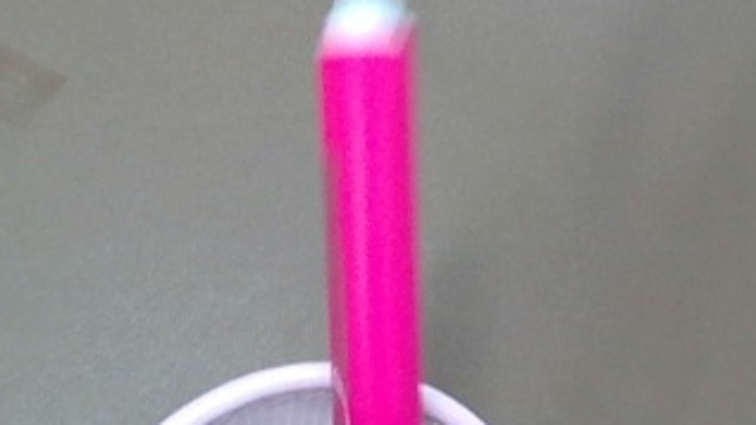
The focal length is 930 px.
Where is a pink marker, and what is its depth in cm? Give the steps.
Pixel: (380, 402)
Edges: (332, 350), (418, 347)
Size in pixels = sqrt((418 - 332)**2 + (350 - 347)**2) = 86 px
Actual size ~ 1.4 cm
Depth = focal length * actual size / size in pixels = 930 * 1.4 / 86 = 15.1 cm
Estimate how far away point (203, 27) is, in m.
0.312
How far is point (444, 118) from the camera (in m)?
0.312
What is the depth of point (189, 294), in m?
0.271
